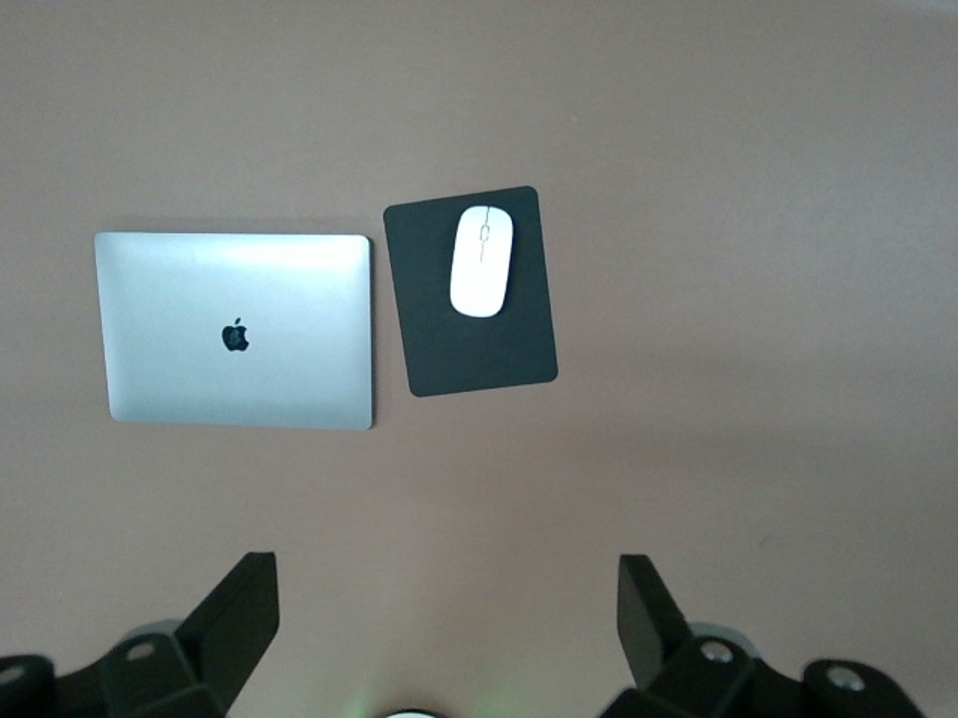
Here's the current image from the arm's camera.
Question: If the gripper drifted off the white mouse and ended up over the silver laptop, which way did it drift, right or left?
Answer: Left

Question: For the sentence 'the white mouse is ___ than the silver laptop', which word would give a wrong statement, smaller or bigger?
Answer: Bigger

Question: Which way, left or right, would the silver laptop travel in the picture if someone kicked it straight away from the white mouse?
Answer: Left

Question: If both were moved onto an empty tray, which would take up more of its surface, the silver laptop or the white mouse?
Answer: The silver laptop

